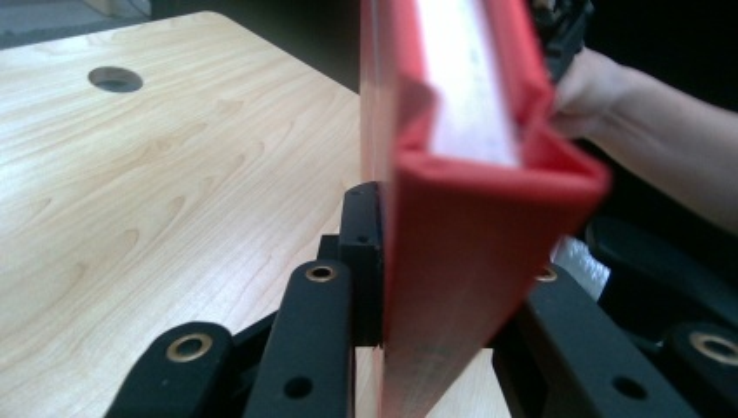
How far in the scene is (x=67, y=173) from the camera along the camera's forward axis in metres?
0.304

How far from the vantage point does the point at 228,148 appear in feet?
1.289

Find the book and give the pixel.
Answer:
[453,262]

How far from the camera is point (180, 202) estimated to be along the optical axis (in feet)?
1.067

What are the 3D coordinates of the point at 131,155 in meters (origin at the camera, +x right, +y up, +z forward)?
(-0.216, 0.048, 0.340)

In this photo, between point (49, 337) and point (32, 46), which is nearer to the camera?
point (49, 337)

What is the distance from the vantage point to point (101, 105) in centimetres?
37.0

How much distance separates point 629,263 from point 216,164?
434 mm

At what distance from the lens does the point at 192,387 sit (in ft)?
0.172

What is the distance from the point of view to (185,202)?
1.073 feet

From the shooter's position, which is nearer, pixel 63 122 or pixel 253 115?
pixel 63 122

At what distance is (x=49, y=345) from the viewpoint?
22.3 cm

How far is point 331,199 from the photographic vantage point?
400mm

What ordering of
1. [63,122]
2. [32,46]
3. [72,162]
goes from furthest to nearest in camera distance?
[32,46] > [63,122] > [72,162]

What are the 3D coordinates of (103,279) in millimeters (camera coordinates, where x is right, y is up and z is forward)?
(-183, -49, 259)

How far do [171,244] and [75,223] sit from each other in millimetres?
67

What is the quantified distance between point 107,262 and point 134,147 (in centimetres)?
12.9

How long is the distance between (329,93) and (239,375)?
52.4 cm
